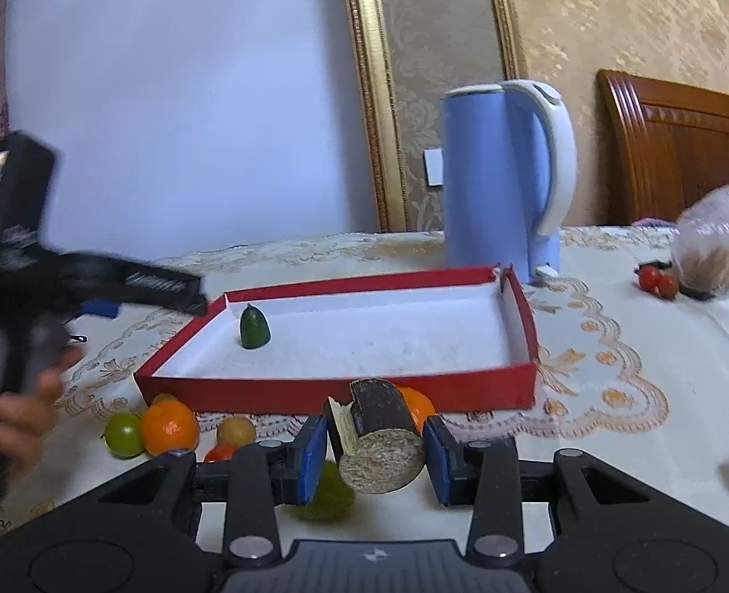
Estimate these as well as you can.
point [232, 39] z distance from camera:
948mm.
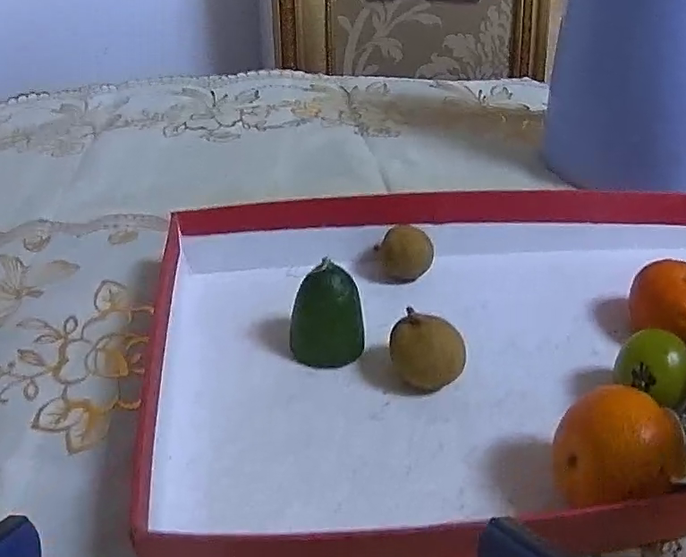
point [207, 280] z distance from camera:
319mm.
